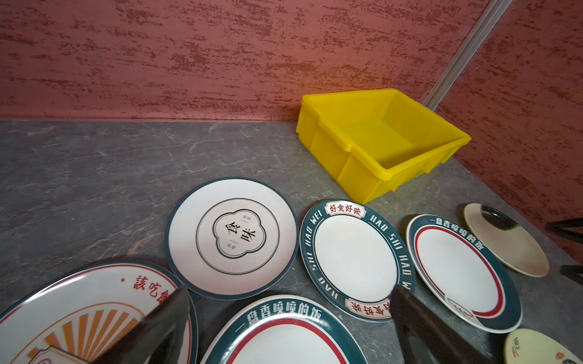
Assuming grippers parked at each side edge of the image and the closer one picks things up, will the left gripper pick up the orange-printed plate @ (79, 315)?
Yes
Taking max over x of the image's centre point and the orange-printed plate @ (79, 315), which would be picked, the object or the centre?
The centre
